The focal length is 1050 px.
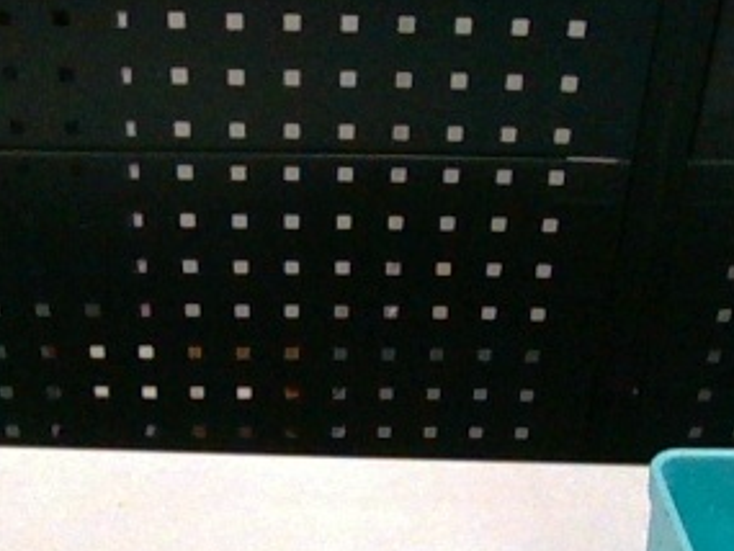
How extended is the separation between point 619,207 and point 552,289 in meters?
0.078

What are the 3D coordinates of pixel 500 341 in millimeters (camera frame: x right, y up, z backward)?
(104, -53, -815)

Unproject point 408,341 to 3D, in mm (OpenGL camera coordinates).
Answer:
(32, -52, -810)

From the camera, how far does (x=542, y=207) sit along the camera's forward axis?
0.770 m

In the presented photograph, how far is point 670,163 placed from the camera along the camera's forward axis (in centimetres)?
76.2

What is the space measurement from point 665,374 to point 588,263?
12.4 cm

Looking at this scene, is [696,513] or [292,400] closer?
[696,513]

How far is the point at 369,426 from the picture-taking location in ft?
2.749

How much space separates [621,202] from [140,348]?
37.6 centimetres

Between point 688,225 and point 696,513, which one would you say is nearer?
point 696,513

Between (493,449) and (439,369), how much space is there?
3.37 inches

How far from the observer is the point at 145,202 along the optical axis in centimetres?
75.0

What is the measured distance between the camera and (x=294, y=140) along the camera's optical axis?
0.736 m

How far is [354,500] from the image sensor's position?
0.499 m

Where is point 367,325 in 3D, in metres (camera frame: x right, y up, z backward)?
(0.000, -0.040, -0.802)

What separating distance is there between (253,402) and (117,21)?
0.303 meters

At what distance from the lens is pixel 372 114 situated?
73.1cm

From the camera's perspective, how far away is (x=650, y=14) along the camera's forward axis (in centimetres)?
71.3

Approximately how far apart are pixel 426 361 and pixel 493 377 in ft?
0.184

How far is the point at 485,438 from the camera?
848mm
